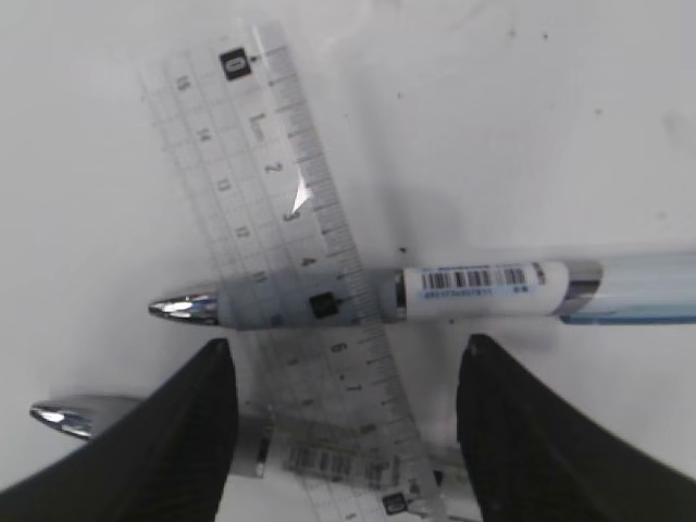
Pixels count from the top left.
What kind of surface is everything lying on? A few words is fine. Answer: A pale, speckled flat surface
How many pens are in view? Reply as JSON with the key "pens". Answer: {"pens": 2}
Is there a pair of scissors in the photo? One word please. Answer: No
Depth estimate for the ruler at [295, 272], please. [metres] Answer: 0.111
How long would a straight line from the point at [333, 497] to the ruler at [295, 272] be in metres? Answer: 0.054
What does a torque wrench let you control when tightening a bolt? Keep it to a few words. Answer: How much torque is applied
